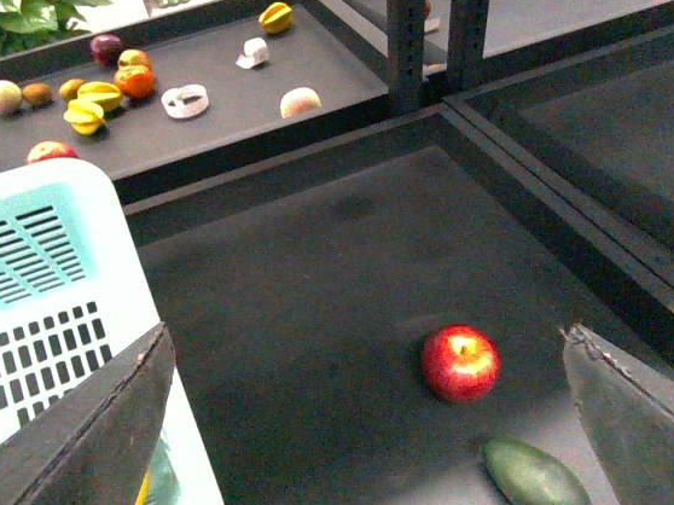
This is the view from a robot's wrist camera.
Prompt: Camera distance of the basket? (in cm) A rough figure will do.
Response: Measured from the camera, the basket is 40 centimetres away.

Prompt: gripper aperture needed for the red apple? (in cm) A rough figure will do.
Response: A gripper closing on the red apple needs an opening of about 8 centimetres.

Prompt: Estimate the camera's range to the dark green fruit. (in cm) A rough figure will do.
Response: The z-distance from the camera to the dark green fruit is 43 centimetres.

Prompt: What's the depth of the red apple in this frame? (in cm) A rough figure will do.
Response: In camera coordinates, the red apple has a depth of 49 centimetres.

